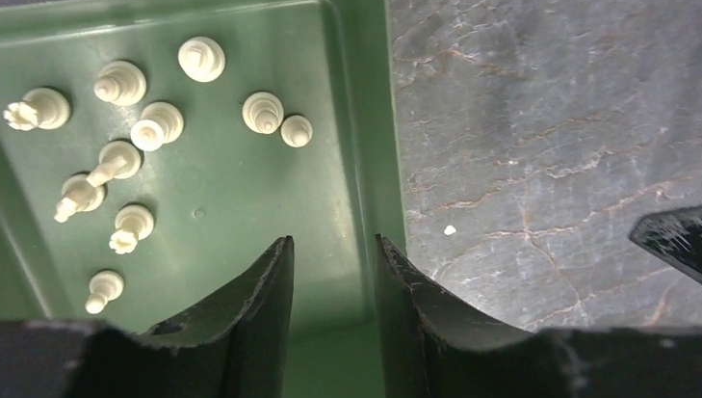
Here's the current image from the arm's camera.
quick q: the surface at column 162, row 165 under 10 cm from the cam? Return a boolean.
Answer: False
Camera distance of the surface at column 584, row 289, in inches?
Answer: Close to 12.0 in.
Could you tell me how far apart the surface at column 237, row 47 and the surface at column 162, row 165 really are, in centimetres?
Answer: ~6.8 cm
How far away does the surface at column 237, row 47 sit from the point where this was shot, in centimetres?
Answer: Around 19.1 cm.
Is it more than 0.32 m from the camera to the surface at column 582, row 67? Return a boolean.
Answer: False
